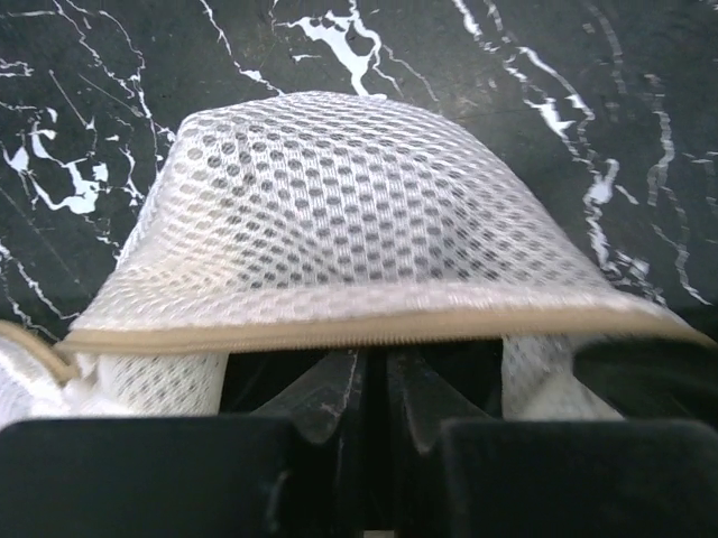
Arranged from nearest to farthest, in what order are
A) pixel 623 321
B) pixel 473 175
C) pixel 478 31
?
pixel 623 321, pixel 473 175, pixel 478 31

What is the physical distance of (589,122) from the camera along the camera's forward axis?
207 millimetres

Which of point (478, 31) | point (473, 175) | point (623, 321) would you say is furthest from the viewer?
point (478, 31)

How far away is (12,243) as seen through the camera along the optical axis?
8.47 inches

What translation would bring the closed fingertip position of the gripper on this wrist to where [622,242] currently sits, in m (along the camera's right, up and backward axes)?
(0.112, 0.032, -0.062)

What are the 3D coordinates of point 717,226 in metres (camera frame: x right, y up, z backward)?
(0.163, 0.019, -0.210)

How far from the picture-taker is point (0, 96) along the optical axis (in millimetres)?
210

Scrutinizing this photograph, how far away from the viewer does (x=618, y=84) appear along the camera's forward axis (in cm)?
20.5

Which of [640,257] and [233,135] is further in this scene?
[640,257]

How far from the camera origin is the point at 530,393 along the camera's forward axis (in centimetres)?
13.9

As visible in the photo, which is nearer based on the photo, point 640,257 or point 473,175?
point 473,175

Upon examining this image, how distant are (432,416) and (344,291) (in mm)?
43

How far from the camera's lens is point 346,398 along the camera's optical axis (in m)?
0.09

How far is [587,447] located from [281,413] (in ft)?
0.19

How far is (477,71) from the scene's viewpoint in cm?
20.6

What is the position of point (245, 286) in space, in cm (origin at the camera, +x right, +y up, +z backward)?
(-2.8, -0.4, -12.1)

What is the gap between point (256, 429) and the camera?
3.8 centimetres

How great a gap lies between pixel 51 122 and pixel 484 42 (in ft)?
0.61

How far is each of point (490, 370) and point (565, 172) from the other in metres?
0.11

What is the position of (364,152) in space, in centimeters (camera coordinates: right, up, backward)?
(0.2, 3.0, -12.7)

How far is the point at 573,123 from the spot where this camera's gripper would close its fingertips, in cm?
13.4

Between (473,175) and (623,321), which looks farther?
(473,175)

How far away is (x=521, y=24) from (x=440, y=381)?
0.574 feet

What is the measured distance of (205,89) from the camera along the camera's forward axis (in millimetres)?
208

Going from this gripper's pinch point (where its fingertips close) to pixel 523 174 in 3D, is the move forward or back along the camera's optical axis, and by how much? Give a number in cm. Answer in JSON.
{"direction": "forward", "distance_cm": 6.0}

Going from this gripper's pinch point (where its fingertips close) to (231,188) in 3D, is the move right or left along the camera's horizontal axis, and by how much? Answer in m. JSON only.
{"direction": "left", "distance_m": 0.039}

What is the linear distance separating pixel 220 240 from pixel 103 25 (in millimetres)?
143
